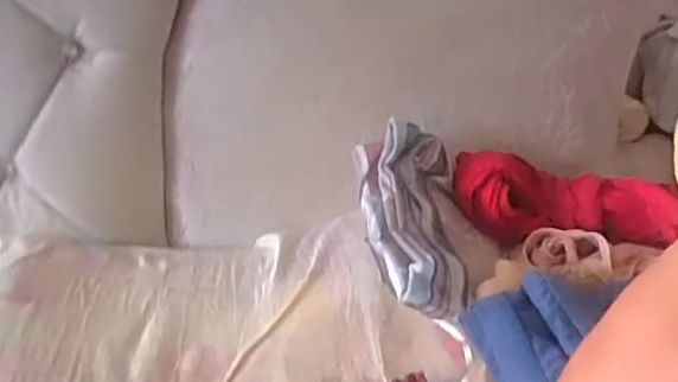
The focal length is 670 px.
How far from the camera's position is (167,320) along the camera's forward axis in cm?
69.9

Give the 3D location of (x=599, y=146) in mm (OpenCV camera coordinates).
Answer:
(370, -63, 949)

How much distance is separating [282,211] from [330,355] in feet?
0.92

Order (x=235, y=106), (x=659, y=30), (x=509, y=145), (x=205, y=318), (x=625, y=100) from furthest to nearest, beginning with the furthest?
(x=659, y=30)
(x=625, y=100)
(x=509, y=145)
(x=235, y=106)
(x=205, y=318)

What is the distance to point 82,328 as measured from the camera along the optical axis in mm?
664

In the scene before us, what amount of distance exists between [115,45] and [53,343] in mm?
318

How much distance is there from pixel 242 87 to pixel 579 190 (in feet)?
1.34

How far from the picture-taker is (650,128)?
3.467 ft

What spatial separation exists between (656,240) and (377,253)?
0.33 metres

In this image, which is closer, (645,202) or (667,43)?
(645,202)

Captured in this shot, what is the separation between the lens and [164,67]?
753 mm

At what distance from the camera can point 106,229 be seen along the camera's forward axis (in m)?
0.80

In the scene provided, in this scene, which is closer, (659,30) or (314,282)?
(314,282)

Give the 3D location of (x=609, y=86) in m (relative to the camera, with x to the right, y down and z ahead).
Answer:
(0.372, -0.144, 0.918)

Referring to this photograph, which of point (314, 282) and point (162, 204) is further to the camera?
point (162, 204)

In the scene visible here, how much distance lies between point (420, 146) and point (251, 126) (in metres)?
0.20

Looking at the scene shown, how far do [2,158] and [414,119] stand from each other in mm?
475

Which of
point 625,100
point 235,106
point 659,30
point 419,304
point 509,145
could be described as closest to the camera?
point 419,304

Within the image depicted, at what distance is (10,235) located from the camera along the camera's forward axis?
0.77m

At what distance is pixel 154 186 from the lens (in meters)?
0.81

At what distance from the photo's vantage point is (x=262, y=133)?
80.3 centimetres

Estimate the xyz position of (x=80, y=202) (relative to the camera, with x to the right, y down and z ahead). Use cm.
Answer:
(-30.2, 1.3, 77.9)

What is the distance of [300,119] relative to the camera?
0.79m
